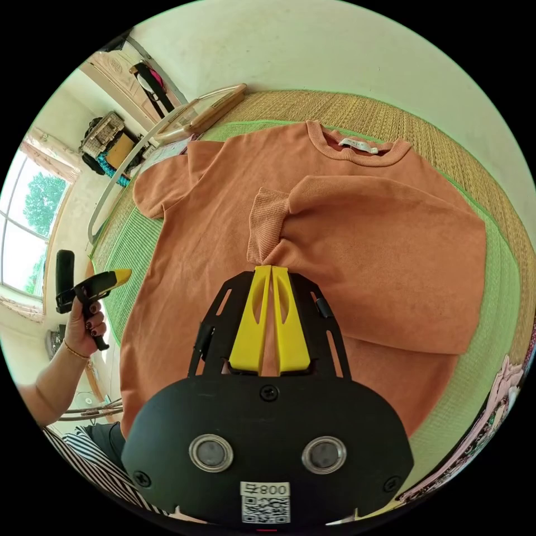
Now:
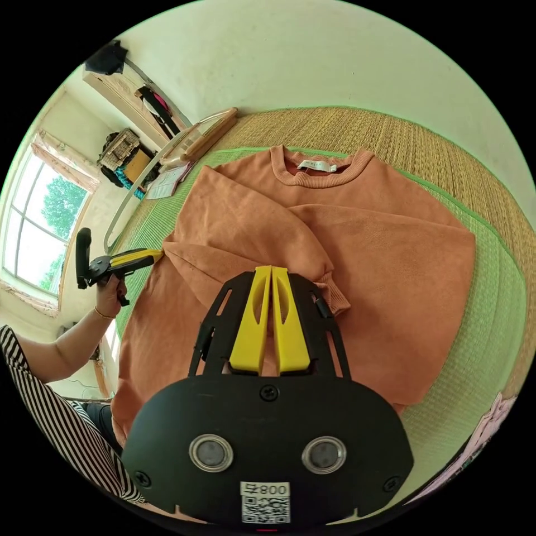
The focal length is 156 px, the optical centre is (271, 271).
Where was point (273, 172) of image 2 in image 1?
[313, 145]
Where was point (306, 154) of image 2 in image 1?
[343, 133]
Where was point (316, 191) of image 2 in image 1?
[364, 169]
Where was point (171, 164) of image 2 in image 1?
[167, 139]
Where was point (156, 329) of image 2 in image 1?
[171, 325]
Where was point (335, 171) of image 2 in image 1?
[376, 153]
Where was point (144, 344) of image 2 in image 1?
[154, 345]
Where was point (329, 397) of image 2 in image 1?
on the gripper
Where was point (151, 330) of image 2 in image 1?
[163, 327]
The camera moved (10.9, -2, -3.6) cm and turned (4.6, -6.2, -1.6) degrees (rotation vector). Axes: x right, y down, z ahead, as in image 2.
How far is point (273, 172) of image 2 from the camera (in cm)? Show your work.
Match in image 1: (313, 145)
Lens distortion: too large to triangulate
Depth ≈ 27.9 cm
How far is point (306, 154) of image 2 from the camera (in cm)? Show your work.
Match in image 1: (343, 133)
Lens distortion: too large to triangulate
Depth ≈ 27.4 cm
